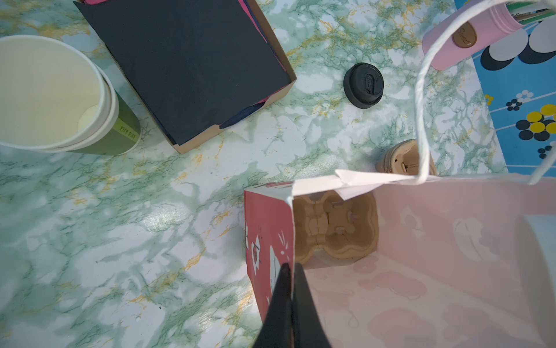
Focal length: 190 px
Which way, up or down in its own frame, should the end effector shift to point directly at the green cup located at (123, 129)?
Up.
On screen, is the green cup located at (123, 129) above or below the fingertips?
Above.
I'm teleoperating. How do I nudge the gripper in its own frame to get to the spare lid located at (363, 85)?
Right 15.8 cm, then up 4.2 cm, then forward 36.4 cm.
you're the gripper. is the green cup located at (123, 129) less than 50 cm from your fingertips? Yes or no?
Yes.
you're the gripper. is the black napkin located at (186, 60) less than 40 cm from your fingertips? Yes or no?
Yes.
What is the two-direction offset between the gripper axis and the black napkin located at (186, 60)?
Left 14.1 cm, then up 8.6 cm.
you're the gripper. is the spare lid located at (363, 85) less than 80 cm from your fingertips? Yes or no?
Yes.
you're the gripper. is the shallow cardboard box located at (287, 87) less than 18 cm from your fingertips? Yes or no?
No.
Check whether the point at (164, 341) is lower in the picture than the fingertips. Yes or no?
Yes.
